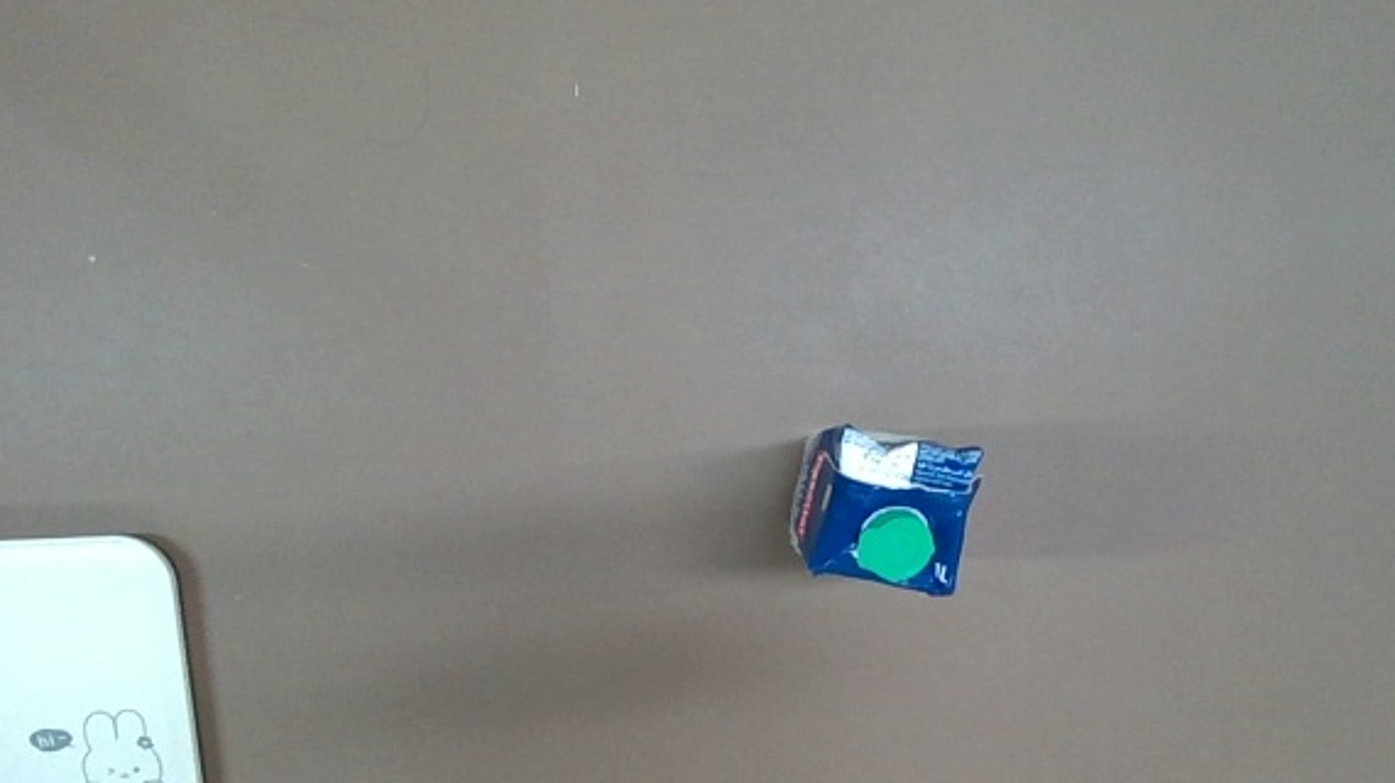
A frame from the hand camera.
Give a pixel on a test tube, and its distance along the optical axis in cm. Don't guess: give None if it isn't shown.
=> None
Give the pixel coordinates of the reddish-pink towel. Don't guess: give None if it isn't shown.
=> None
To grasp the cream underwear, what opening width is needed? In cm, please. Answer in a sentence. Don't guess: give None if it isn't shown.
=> None
